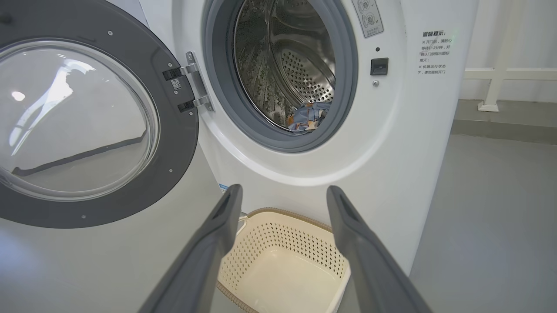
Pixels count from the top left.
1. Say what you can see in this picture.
An open front-loading washing machine with some blue fabric in its drum, and an empty cream basket below it between two dark gripper fingers.
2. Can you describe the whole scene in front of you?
A front-loading washer stands with its round door swung open to the left, and a bit of bluish fabric lies inside the metal drum. A cream-coloured basket with small holes sits below the opening, seen between your two dark gripper fingers. To the right there is a grey floor with a white railing in the background.
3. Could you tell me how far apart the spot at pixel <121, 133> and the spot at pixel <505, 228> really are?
The estimated distance from the spot at pixel <505, 228> to the spot at pixel <121, 133> is 90.0 cm.
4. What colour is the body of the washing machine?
The body of the washing machine is white.
